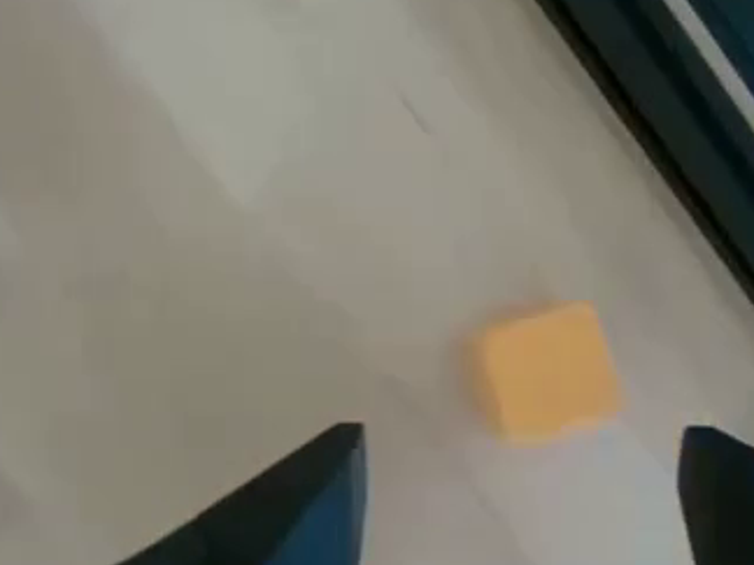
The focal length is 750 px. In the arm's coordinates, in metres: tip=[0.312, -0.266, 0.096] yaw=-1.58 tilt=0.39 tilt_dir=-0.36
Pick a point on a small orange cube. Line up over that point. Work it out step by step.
Small orange cube: pixel (543, 370)
Where the gripper would land: (435, 413)
Error right in the image ≈ 0.024 m
Error up in the image ≈ 0.013 m
Image right, in the arm's axes = (cos(yaw), sin(yaw)) = (cos(-1.58), sin(-1.58)) = (-0.009, -1.000)
Image up, in the arm's axes = (-sin(yaw), cos(yaw)) = (1.000, -0.009)
Move = error right × image right + error up × image up = 0.024 × (-0.009, -1.000) + 0.013 × (1.000, -0.009) = (0.013, -0.024) m
Goal = tip + move = (0.312, -0.266) + (0.013, -0.024) = (0.325, -0.290) m
Distance to move = √(0.013² + (-0.024)²) = 0.027 m
Already lined up (within 0.02 m)? 0.027 ≥ 0.02, so no
